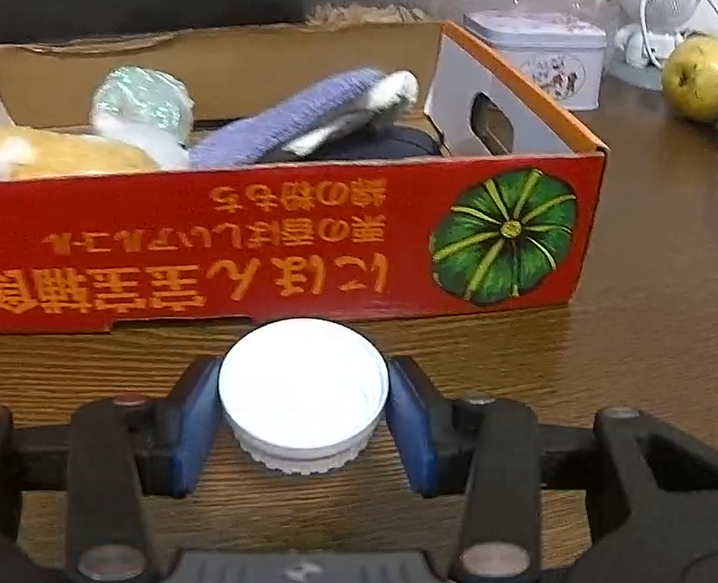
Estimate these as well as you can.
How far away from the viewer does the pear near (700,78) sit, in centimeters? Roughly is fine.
44
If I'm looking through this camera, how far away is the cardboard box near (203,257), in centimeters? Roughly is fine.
23
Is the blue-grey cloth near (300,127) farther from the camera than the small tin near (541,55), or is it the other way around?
small tin
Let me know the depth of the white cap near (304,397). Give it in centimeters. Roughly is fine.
13
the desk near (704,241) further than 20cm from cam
Yes.
